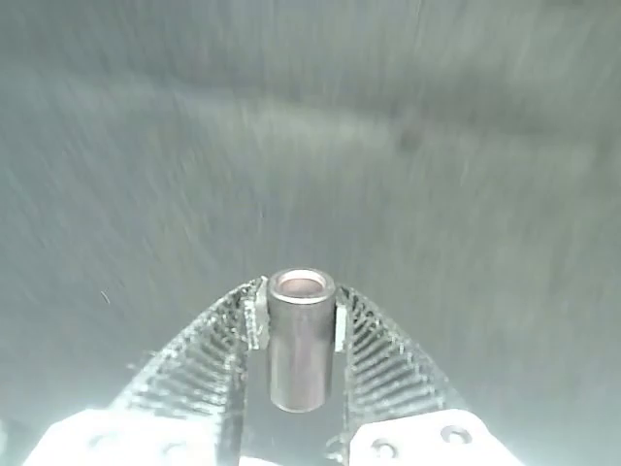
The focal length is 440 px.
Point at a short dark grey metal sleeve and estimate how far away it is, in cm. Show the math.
Location: (294, 387)
Endpoints: (269, 340), (334, 340)
Size in pixels = 334 - 269 = 65 px
True size: about 1.9 cm
Distance = focal length * true size / size in pixels = 440 * 1.9 / 65 = 12.9 cm
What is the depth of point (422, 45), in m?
0.199
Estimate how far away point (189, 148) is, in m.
0.244
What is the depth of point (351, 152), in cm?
21.8
